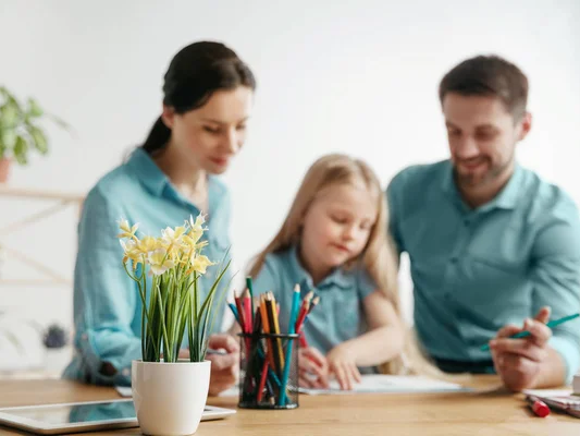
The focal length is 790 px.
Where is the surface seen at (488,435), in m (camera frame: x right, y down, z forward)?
(0.23, 0.25, 0.91)

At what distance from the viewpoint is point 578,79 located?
11.5 ft

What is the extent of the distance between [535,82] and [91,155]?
6.42 feet

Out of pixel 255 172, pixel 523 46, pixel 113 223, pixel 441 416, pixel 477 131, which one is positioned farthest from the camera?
pixel 523 46

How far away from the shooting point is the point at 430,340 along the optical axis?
6.05 ft

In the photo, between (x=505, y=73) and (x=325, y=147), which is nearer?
(x=505, y=73)

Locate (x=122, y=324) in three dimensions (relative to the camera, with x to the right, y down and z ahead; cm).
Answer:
(-29, 18, 136)

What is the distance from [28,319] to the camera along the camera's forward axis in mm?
3328

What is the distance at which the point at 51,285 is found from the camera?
3.28 meters

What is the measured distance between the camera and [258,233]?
8.73 ft

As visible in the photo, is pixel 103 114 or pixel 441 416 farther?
pixel 103 114

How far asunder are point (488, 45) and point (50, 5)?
6.19 ft

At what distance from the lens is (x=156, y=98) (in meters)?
3.30

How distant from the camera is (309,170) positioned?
172cm

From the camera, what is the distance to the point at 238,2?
3157mm

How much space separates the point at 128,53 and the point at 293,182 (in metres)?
0.97

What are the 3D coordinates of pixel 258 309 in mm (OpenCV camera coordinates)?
(-44, 126, 1090)

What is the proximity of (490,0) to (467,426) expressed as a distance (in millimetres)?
2732

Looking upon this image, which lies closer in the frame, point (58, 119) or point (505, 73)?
point (505, 73)

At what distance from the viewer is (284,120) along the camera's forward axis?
3018 mm

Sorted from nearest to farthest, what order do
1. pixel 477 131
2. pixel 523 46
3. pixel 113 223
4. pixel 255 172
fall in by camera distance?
pixel 113 223, pixel 477 131, pixel 255 172, pixel 523 46

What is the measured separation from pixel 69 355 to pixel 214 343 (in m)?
2.11

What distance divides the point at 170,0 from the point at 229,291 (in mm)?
1900
